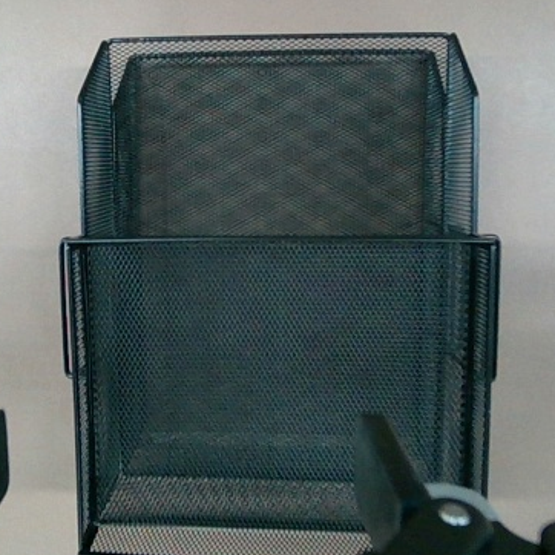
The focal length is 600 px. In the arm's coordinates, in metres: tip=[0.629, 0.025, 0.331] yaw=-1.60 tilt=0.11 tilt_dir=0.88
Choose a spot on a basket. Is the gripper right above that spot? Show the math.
Basket: at (281, 275)
Going straight down, the gripper lands at: (244, 264)
Error right in the picture ≈ 0.029 m
Error up in the picture ≈ -0.007 m
Picture right, in the arm's axes = (cos(yaw), sin(yaw)) = (cos(-1.60), sin(-1.60)) = (-0.029, -1.000)
Picture up, in the arm's axes = (-sin(yaw), cos(yaw)) = (1.000, -0.029)
Move = error right × picture right + error up × picture up = 0.029 × (-0.029, -1.000) + (-0.007) × (1.000, -0.029) = (-0.008, -0.029) m
Goal = tip + move = (0.629, 0.025) + (-0.008, -0.029) = (0.621, -0.004) m
Distance to move = √((-0.008)² + (-0.029)²) = 0.030 m
Lined up (within 0.02 m)? 0.030 ≥ 0.02, so no
